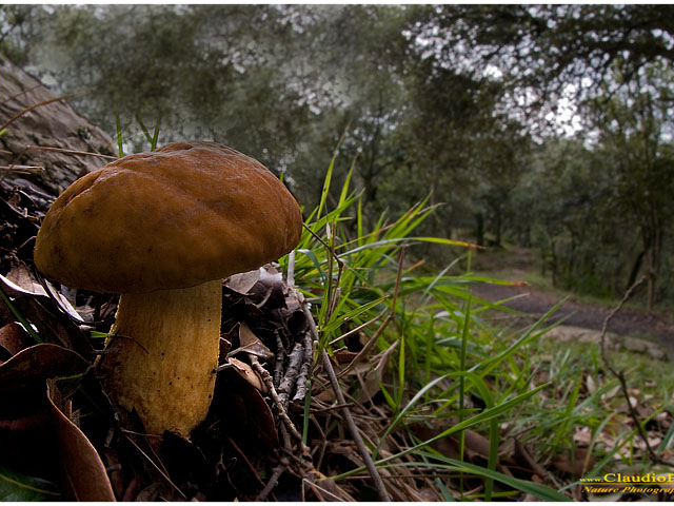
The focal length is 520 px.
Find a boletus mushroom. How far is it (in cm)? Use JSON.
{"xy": [167, 265], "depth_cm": 19.0}
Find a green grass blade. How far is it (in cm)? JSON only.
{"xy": [501, 479], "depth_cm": 26.1}
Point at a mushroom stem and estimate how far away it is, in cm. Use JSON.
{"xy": [165, 355], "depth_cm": 24.0}
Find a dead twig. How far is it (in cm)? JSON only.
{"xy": [623, 382], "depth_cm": 40.2}
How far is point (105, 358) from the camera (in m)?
0.24
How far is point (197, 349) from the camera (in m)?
0.24
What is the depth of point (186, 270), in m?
0.19
